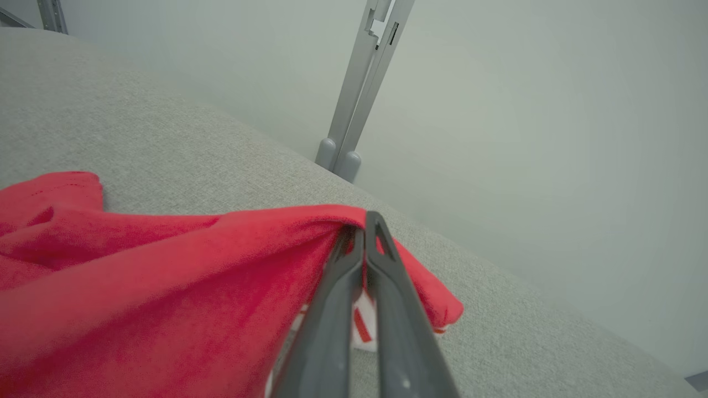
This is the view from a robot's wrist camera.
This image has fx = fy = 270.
> Range to the spot at (188,125)?
about 29.3 cm
> please estimate depth for the spot at (181,96)
about 33.6 cm
> Say whether the pale wall located at (553,138) sits closer to the lens than the spot at (506,291) does. True or false?
false
> What's the camera's distance to the spot at (453,226)?
about 60.1 cm
> need distance the pale wall located at (553,138) to the spot at (181,96)
about 55.7 cm
> How far is the spot at (506,291) to the spot at (643,335)?
about 56.2 cm
> How far do you reckon the spot at (453,226) is from the spot at (188,125)?
about 52.3 cm
> Which one is farther, camera-wise: the spot at (577,284) or the spot at (218,168)?
the spot at (577,284)
